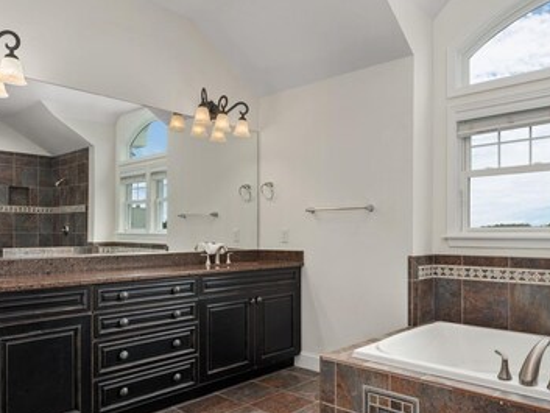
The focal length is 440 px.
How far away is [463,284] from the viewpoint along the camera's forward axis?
9.89ft

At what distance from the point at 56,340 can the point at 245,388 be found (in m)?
1.37

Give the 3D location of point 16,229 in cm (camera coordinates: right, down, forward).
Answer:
(-152, 15, 292)

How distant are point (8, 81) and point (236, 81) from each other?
72.3 inches

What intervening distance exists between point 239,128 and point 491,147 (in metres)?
1.98

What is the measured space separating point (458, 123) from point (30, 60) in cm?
282

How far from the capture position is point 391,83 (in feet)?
10.7

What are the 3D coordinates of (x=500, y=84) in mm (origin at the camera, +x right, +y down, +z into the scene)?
(1552, -831, 2888)

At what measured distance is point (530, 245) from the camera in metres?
2.71

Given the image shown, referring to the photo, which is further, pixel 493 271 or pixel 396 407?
pixel 493 271

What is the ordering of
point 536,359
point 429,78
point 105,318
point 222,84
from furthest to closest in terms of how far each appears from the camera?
point 222,84 → point 429,78 → point 105,318 → point 536,359

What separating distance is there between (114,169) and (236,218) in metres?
1.14

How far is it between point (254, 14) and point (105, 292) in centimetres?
227

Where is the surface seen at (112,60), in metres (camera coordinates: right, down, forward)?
(-1.10, -1.01, 3.36)

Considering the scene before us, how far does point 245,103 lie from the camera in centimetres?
407

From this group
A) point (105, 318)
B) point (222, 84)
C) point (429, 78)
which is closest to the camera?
point (105, 318)

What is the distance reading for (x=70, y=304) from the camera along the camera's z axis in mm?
2560

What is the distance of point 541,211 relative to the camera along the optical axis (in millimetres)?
2755

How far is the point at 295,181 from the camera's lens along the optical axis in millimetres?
3900

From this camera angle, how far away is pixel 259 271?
351cm

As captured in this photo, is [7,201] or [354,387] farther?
[7,201]

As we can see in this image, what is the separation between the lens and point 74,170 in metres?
3.15
